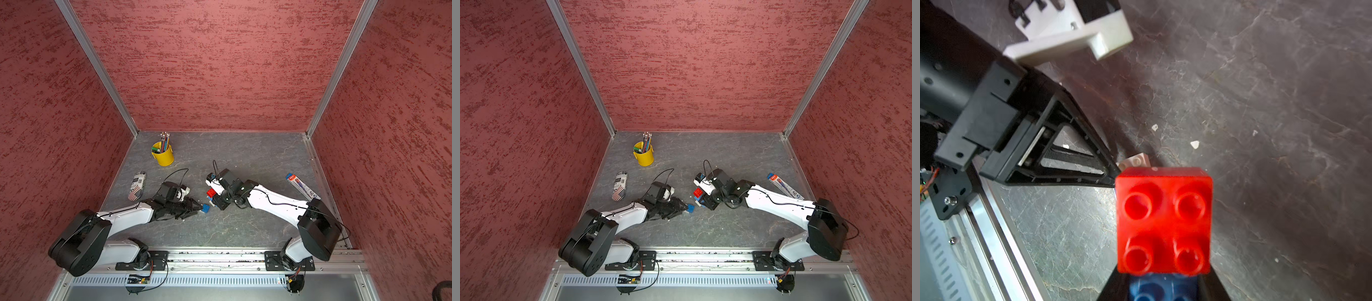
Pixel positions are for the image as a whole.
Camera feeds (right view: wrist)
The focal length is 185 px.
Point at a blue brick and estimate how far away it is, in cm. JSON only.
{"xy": [1164, 299], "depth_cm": 7.0}
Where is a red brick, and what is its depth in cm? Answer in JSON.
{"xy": [1164, 220], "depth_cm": 5.9}
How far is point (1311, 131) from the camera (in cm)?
17.6
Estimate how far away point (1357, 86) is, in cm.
17.1
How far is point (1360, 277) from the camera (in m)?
0.156
